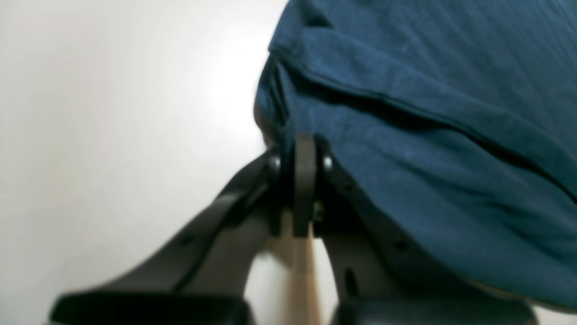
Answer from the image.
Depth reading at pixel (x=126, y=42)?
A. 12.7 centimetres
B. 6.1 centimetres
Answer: A
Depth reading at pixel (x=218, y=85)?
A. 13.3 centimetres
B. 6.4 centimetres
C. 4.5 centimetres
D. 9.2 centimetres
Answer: A
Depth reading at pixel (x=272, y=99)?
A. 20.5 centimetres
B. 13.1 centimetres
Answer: B
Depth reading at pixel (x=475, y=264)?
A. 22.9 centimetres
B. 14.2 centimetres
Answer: B
